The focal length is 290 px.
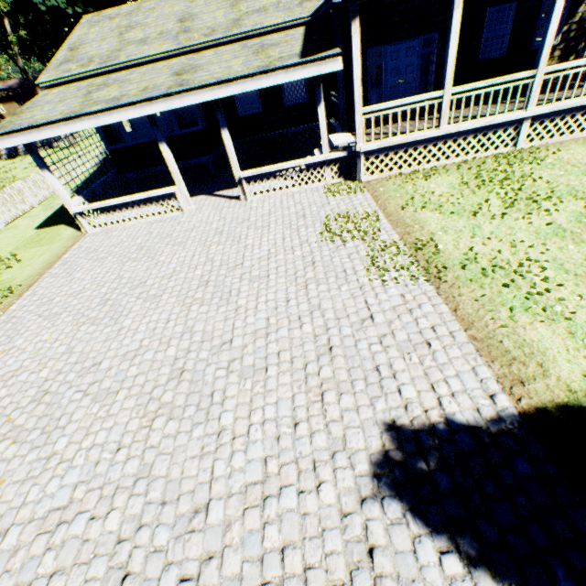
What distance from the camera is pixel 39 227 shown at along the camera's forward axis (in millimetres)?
12430

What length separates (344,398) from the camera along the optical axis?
13.2 feet

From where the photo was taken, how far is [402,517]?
2.94 metres

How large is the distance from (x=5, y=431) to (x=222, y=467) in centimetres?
384

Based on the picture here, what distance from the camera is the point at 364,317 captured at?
509cm

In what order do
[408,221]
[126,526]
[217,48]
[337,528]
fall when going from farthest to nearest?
[217,48] → [408,221] → [126,526] → [337,528]

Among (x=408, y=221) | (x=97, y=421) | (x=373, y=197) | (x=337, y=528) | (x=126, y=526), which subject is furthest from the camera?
(x=373, y=197)

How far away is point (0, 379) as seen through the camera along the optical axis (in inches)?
221

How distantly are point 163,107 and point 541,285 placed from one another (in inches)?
382

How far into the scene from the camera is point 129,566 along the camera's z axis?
120 inches

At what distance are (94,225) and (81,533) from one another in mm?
10824

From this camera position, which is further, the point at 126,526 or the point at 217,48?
the point at 217,48

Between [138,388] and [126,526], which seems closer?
[126,526]

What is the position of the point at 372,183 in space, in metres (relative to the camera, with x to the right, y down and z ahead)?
(2.56, -3.54, 9.48)

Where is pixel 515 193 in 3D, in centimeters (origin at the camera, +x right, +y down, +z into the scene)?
(546, -243, 717)

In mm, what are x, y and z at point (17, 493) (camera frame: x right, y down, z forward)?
(-3621, 2633, 3855)

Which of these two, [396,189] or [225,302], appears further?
[396,189]

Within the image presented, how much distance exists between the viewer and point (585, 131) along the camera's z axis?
31.2 ft

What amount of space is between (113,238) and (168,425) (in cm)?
814

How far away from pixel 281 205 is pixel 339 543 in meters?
8.49

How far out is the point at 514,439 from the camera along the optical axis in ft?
10.7

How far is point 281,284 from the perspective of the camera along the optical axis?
6262mm

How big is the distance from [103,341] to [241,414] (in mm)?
3613
